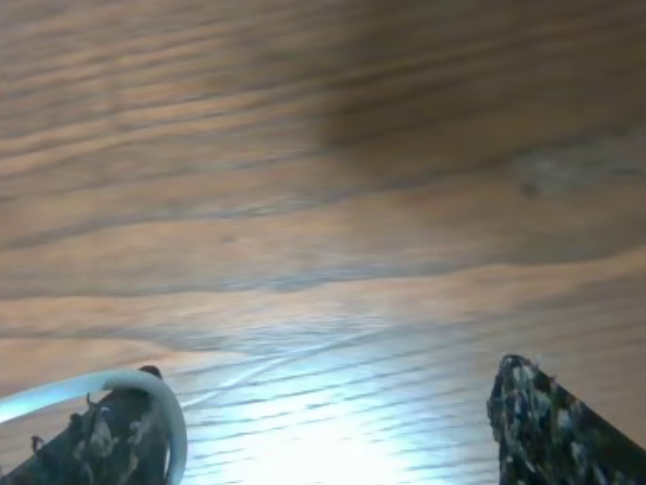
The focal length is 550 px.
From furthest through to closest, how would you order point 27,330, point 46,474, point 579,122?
point 27,330
point 579,122
point 46,474

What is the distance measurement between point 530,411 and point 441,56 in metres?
0.12

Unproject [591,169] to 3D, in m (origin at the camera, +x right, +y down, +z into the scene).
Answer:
(0.085, -0.023, 0.172)

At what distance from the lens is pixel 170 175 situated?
0.611 ft

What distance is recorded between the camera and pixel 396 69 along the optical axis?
0.577ft

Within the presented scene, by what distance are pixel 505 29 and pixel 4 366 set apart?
0.684 feet

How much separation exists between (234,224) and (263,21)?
2.71 inches

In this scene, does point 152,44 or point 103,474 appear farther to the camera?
point 152,44

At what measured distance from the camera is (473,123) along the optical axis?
17.5 cm

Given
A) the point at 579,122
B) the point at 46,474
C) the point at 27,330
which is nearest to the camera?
the point at 46,474

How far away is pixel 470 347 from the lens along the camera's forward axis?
180 millimetres

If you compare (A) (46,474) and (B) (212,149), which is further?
(B) (212,149)

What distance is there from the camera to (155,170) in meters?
0.19

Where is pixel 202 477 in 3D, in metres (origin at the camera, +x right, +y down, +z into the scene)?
(-0.042, 0.082, 0.193)

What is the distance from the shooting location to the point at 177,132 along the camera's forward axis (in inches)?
7.28

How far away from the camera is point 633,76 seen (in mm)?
168

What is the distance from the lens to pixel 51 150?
190 mm

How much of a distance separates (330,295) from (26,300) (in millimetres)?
109

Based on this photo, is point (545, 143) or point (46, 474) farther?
point (545, 143)

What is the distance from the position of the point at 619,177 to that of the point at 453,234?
0.181 feet

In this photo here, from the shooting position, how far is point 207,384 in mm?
190

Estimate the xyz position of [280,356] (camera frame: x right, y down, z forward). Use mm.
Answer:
(-14, 38, 187)
